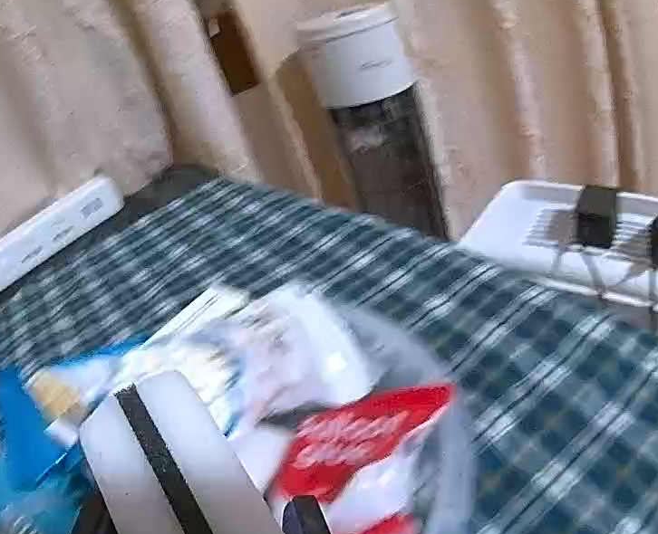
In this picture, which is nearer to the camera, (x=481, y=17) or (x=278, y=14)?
(x=278, y=14)

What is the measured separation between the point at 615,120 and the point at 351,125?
0.63 meters

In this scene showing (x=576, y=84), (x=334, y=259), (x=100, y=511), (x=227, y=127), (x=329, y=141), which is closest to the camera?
(x=100, y=511)

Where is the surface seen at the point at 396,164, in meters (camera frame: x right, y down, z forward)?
(0.088, -0.130, 0.698)

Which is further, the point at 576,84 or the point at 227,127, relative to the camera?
the point at 576,84

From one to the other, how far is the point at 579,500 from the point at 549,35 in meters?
0.88

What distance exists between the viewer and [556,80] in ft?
2.92

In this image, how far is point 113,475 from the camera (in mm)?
99

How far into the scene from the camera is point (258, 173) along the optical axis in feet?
2.26

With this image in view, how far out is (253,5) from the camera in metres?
0.64

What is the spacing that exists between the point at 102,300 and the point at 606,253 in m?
0.47

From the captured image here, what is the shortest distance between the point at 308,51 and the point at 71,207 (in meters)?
0.32

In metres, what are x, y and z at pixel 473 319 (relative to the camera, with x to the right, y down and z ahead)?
(0.075, 0.025, 0.280)

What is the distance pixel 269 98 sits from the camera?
643 mm

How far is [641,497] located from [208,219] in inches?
16.59

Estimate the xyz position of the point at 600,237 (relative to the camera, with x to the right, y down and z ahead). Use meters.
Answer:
(0.274, -0.039, 0.514)

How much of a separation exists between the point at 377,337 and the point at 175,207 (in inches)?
14.55

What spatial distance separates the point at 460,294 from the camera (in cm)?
30.1

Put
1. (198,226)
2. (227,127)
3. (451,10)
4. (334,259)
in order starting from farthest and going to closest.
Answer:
(451,10), (227,127), (198,226), (334,259)

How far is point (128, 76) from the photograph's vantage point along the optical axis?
23.43 inches

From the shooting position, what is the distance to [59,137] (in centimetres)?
56.3

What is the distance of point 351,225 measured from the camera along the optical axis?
0.40 metres

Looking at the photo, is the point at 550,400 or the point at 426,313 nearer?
the point at 550,400
